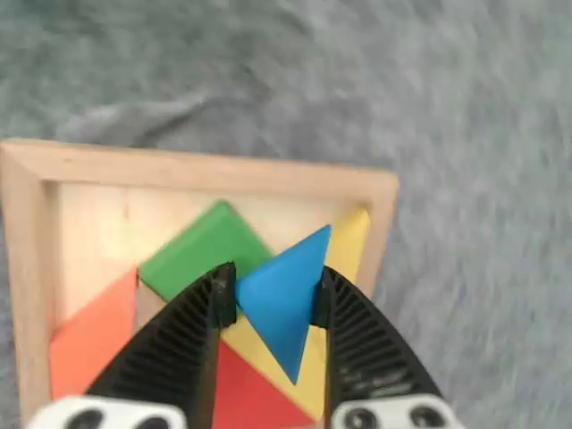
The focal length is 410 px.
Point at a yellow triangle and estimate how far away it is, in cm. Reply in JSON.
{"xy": [353, 237], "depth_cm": 15.9}
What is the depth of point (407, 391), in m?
0.08
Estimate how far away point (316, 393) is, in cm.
18.1
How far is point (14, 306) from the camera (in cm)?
12.6
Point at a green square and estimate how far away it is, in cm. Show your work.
Position in the image: (201, 251)
Endpoints: (162, 298), (248, 225)
Apparent span = sqrt((248 - 162)^2 + (298 - 225)^2) = 113 px
True span ≈ 3.8 cm
Distance from the camera = focal length * true span / apparent span = 410 * 3.8 / 113 = 13.8 cm
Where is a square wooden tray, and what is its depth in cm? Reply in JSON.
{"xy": [22, 224], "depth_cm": 12.2}
